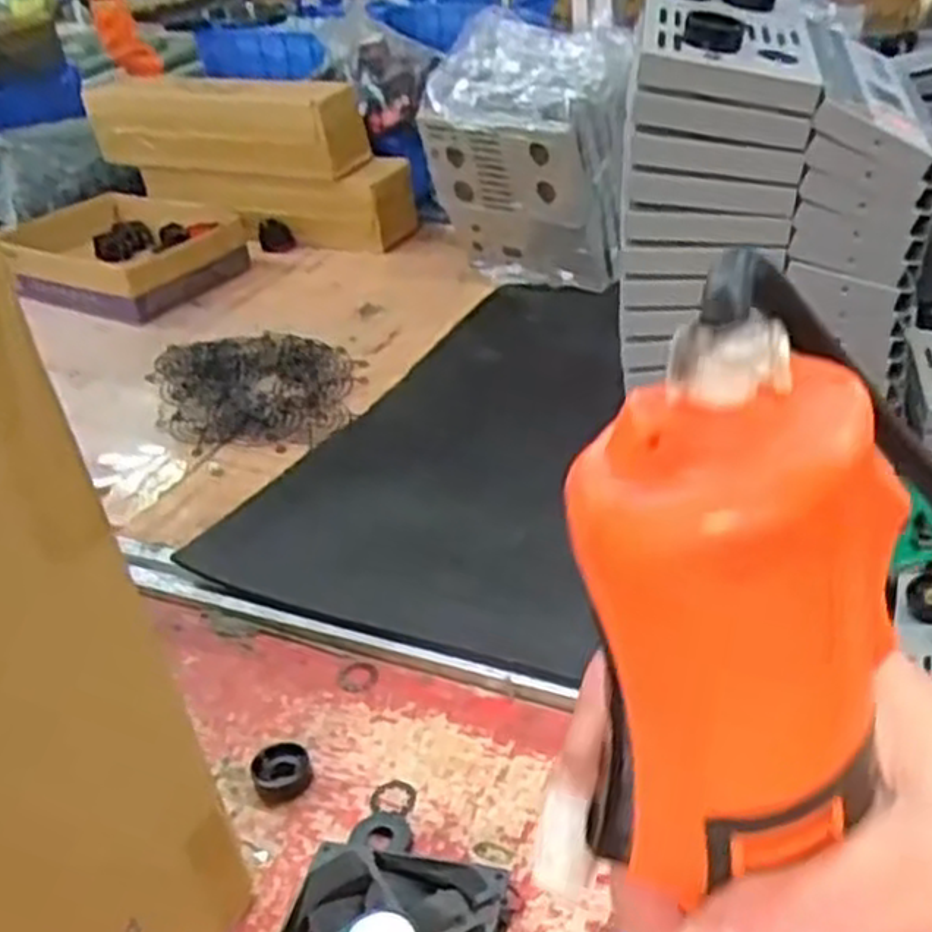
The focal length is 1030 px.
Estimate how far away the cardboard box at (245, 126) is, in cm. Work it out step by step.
Opposite edges: (89, 121), (366, 133)
Physical size ≈ 33.2 cm
Apparent size = √((366 - 89)² + (133 - 121)²) = 277 px
Depth = focal length · physical size / apparent size = 1030 · 33.2 / 277 = 123.5 cm
